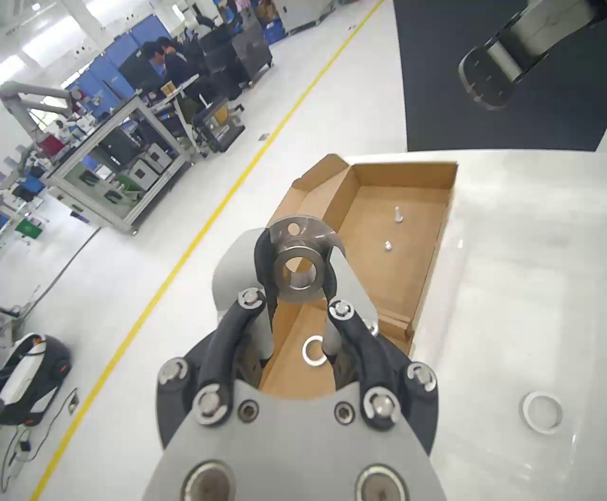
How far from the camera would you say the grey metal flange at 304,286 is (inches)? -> approx. 5.1 in
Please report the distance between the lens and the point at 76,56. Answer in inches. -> approx. 164.5 in
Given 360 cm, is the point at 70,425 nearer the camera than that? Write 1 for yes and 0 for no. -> 1
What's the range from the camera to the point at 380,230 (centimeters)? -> approx. 47.7 cm
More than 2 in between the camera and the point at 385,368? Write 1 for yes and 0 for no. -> 1
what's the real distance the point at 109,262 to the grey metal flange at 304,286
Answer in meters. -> approx. 3.085 m
